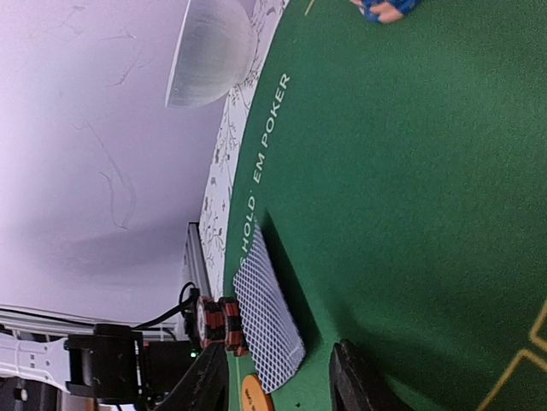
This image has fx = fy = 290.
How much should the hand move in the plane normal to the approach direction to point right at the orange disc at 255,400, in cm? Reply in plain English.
The alignment correction needed for the orange disc at 255,400 in the tool frame is 1.4 centimeters to the left and 8.9 centimeters down.
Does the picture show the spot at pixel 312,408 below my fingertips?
Yes.
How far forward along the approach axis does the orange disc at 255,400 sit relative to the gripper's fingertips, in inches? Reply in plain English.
The fingertips would draw level with the orange disc at 255,400 after a forward move of 1.0 inches.
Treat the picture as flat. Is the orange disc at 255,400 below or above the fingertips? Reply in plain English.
The orange disc at 255,400 appears below the fingertips in the picture.
